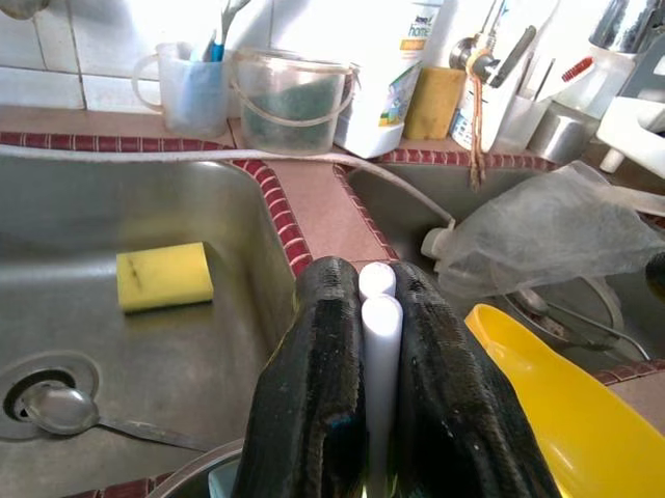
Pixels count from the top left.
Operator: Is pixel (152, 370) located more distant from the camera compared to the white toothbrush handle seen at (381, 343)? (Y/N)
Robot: Y.
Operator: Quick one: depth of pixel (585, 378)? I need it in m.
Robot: Approx. 0.194 metres.
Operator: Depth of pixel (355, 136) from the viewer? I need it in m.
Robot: Approx. 0.463 metres.
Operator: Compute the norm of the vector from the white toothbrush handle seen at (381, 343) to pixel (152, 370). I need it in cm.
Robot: Approx. 37.6 centimetres.
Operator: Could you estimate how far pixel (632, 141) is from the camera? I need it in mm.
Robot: Approx. 552 millimetres.
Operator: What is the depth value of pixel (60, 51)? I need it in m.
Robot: Approx. 0.399 metres.
